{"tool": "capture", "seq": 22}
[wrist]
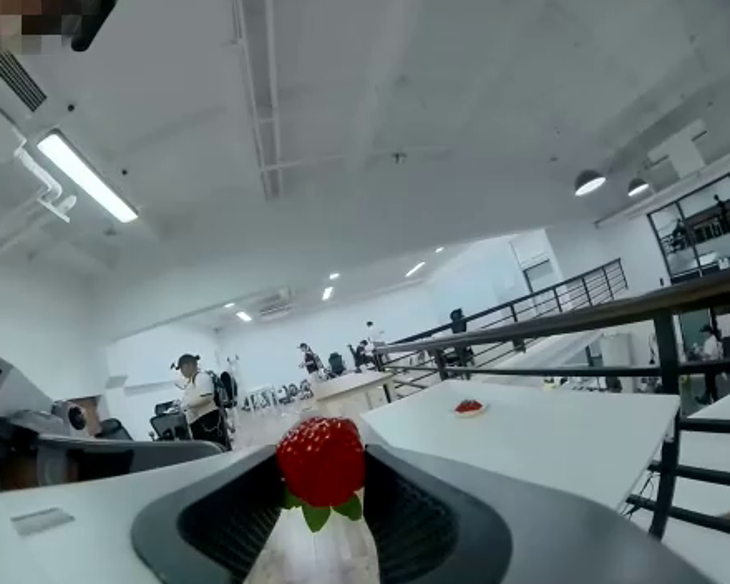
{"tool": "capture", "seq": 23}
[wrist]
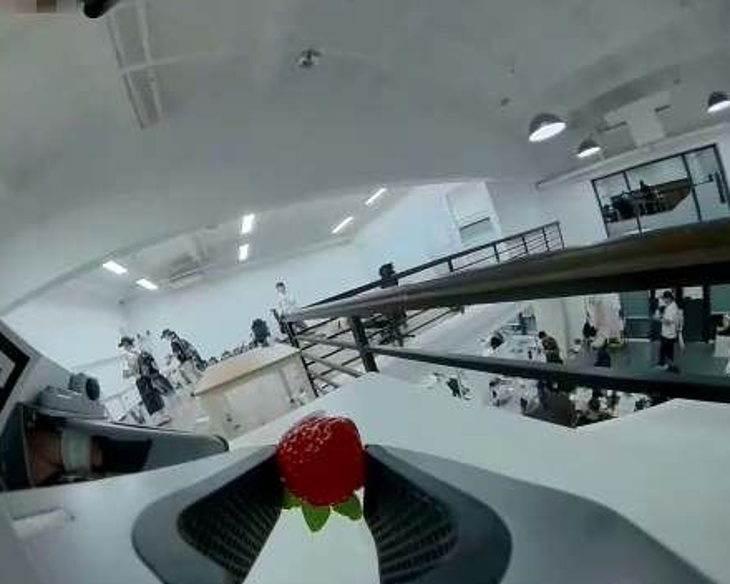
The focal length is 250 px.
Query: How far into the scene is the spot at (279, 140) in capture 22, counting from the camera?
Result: 2.42 metres
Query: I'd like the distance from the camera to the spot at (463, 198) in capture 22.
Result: 4.17 metres
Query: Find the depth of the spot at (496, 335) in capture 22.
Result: 1.19 metres
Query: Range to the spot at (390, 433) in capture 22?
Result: 0.94 metres
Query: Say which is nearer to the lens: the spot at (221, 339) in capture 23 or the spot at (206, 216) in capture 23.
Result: The spot at (206, 216) in capture 23
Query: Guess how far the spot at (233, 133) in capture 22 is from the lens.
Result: 2.15 metres
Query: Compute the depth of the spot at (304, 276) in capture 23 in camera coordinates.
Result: 6.19 metres
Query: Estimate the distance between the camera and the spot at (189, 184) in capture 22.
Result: 2.45 metres
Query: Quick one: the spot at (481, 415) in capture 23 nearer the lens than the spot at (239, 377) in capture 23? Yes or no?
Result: Yes
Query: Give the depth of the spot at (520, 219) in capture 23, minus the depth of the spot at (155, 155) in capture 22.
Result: 3.66 metres
